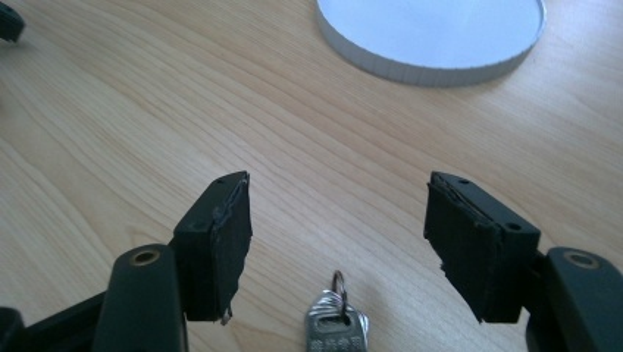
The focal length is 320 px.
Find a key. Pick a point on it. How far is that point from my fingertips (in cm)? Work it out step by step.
Where the fingertips would meet: pixel (336, 200), depth ≈ 11.2 cm
Key: pixel (335, 323), depth ≈ 12.9 cm
Forward = object depth - fingertip depth = 12.9 - 11.2 = 1.7 cm
Right of the fingertips ≈ 0.1 cm
Down from the fingertips ≈ 5.1 cm
Total distance = √(forward² + right² + down²) = √(1.7² + 0.1² + 5.1²) = 5.4 cm
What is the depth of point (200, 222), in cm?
7.2
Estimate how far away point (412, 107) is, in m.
0.202
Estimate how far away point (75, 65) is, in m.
0.230
